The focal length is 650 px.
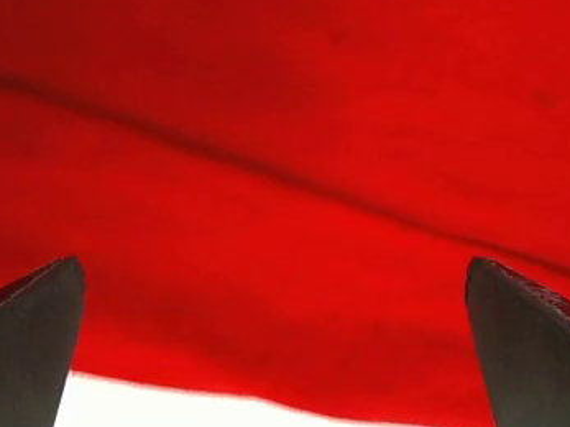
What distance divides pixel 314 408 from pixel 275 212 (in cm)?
9.8

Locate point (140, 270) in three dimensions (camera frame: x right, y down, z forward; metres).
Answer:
(-0.046, 0.018, 0.204)

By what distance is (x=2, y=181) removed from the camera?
17.5 centimetres

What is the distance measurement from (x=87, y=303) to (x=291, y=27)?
10.5 cm

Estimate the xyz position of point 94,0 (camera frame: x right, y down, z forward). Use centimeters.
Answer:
(-4.8, -5.4, 16.0)

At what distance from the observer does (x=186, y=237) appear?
20.4cm

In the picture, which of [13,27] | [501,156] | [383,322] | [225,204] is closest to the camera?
[13,27]

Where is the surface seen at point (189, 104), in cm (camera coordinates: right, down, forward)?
(-2.7, -3.1, 18.4)

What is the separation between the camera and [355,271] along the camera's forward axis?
23.5 centimetres

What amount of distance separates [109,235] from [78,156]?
27 millimetres

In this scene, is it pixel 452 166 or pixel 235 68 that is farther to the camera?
pixel 452 166

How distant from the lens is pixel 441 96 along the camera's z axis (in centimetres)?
21.0

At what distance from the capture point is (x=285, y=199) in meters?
0.211

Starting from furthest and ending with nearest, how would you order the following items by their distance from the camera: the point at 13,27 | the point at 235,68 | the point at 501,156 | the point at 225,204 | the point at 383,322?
1. the point at 383,322
2. the point at 501,156
3. the point at 225,204
4. the point at 235,68
5. the point at 13,27

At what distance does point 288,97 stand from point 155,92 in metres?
0.040

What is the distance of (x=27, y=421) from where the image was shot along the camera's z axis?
116 mm

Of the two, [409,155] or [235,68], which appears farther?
[409,155]

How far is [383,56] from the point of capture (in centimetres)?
19.7

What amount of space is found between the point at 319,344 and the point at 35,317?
0.144m

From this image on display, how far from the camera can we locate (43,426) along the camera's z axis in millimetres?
125

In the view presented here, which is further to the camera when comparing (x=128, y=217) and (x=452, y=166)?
(x=452, y=166)

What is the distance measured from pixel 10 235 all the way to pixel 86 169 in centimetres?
2.9

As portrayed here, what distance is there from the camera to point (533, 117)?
8.92 inches
